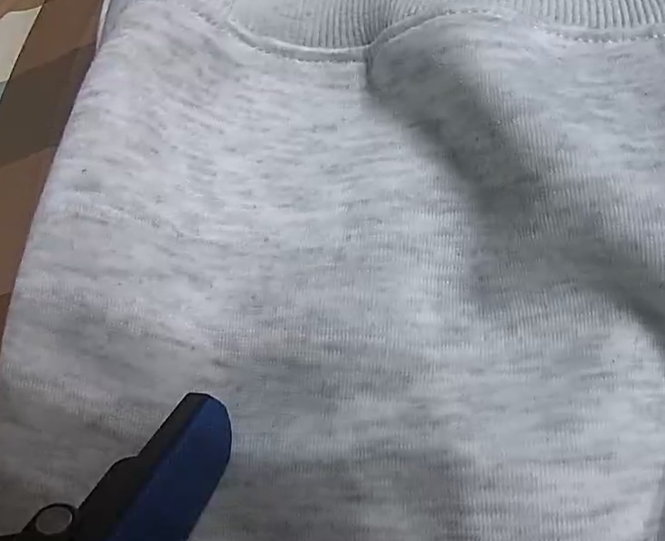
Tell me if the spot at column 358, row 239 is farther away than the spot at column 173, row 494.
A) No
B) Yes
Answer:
B
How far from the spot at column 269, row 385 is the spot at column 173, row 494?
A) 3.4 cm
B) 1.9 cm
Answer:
A
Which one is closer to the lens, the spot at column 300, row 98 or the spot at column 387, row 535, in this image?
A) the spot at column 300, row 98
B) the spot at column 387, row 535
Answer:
B
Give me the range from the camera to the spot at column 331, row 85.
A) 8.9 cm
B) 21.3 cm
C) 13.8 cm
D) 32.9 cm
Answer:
C
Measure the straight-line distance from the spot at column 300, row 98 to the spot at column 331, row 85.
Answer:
0.9 cm
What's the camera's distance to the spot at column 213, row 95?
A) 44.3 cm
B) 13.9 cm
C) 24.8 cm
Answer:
B
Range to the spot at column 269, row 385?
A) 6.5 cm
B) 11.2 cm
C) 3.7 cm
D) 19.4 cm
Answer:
B
